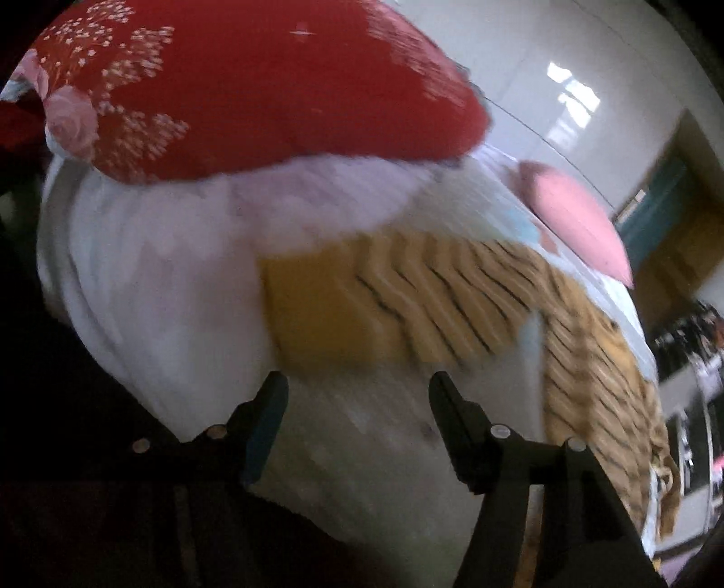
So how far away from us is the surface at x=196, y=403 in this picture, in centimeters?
Its depth is about 11.8 cm.
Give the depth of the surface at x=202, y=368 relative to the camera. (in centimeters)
I'd estimate 12.9 cm.
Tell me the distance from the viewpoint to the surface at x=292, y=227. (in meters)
Looks like 0.224 m.
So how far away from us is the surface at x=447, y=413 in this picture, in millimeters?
The camera is 90 mm from the surface at x=447, y=413.
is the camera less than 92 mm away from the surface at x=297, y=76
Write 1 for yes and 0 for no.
0
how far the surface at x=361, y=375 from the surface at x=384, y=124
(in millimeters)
Around 306 mm.
